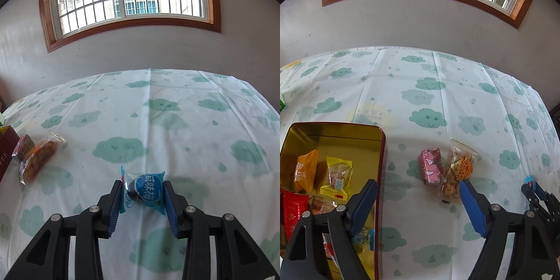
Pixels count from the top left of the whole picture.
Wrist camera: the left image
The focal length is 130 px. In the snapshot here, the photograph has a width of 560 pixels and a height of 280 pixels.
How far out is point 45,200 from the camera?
0.12m

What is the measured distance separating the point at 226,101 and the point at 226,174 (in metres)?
0.20

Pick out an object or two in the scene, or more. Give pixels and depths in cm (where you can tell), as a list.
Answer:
- clear bag [38,155]
- blue plum packet [144,189]: 10.0 cm
- window [131,12]
- pink packet [23,146]

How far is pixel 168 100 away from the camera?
0.25 m

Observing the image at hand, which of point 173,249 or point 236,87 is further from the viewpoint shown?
point 236,87

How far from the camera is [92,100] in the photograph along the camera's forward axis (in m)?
0.28

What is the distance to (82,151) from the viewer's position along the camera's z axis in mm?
174

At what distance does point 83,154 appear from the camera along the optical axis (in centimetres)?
16.9

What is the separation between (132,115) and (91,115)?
0.262 feet

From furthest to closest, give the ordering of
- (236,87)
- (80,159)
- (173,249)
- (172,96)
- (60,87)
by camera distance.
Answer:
(60,87), (236,87), (172,96), (80,159), (173,249)

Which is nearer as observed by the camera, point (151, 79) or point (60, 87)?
point (151, 79)

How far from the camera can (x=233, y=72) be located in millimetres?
853

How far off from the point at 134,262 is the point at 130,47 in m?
1.17

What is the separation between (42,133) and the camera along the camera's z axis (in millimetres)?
220

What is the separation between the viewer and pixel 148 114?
217 mm

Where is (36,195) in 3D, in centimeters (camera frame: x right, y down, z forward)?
(-14.0, 7.2, 12.6)

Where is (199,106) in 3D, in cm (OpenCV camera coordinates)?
(11.2, -6.6, 22.7)

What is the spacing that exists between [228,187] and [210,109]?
6.03 inches
